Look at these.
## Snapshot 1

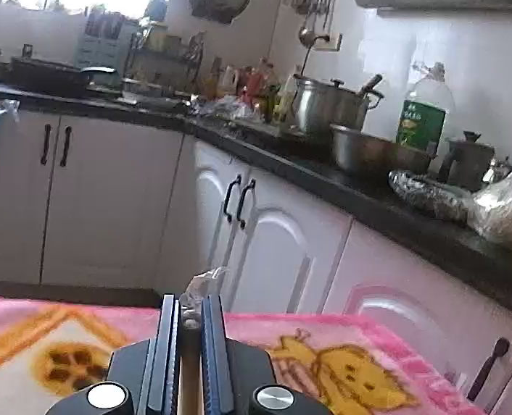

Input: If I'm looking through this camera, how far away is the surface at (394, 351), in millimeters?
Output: ~604 mm
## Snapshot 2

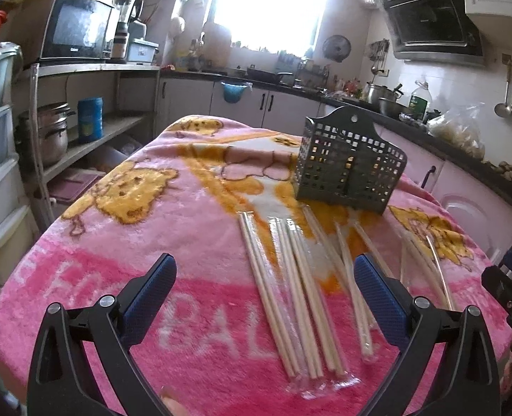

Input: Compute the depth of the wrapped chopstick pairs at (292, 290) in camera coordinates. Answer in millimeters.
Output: ~186 mm
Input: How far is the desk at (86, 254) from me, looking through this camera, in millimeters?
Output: ~164 mm
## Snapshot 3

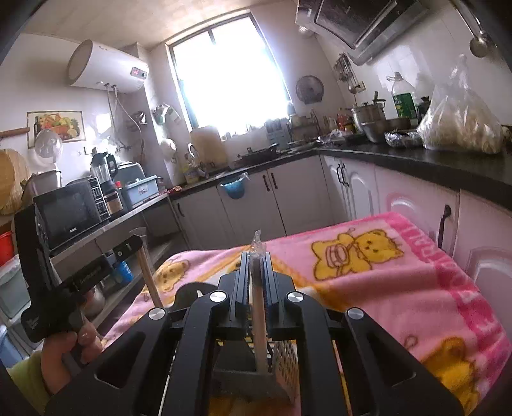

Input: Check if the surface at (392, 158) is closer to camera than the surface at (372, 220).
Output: yes
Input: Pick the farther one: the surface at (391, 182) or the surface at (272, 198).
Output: the surface at (272, 198)
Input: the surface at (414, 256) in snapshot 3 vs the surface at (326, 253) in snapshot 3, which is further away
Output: the surface at (326, 253) in snapshot 3
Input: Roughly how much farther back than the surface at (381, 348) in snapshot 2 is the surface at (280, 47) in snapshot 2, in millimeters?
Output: ~1580 mm
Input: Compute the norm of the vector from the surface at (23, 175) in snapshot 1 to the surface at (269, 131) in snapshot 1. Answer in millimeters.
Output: ~748 mm
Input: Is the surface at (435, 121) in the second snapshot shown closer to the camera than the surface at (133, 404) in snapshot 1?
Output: no
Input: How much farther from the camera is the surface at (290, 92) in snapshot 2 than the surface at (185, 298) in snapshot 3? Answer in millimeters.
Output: 1244 mm
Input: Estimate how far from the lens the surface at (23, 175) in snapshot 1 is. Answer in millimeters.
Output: ~1222 mm
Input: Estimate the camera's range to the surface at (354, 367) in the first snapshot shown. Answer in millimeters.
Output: ~535 mm
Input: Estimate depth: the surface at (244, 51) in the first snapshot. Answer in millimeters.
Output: ~2000 mm
